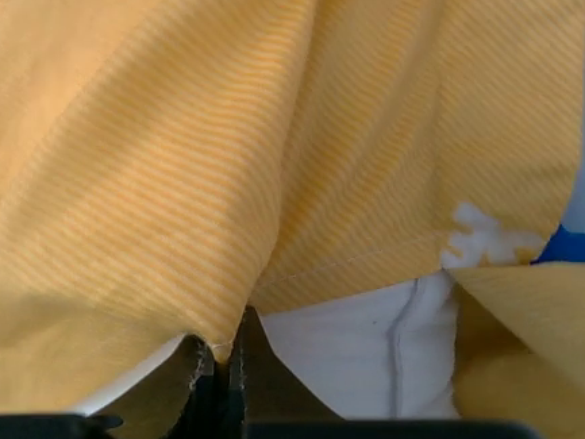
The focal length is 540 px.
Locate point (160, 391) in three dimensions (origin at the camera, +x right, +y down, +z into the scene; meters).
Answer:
(-0.022, 0.028, 0.085)

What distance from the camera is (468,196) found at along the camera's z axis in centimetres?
18.3

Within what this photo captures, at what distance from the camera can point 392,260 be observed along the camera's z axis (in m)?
0.174

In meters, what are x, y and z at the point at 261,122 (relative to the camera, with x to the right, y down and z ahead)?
(-0.008, -0.023, 0.129)

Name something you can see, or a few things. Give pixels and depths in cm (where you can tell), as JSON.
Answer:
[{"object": "pillow", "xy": [355, 342]}, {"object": "pillowcase", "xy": [222, 124], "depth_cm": 12.8}]

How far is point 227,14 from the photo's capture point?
13.3 cm

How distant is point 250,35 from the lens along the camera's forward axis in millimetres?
137

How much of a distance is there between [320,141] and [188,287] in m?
0.064

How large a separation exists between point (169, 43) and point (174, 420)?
9.1 cm

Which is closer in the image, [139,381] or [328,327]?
[139,381]

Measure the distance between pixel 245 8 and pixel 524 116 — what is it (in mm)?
97

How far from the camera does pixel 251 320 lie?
0.421 ft

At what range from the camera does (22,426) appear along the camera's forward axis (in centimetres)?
3.2

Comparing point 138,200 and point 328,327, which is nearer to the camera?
point 138,200

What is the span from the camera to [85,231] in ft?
0.410

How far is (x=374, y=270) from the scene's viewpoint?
171mm

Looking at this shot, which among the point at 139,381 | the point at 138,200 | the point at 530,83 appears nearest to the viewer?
the point at 139,381
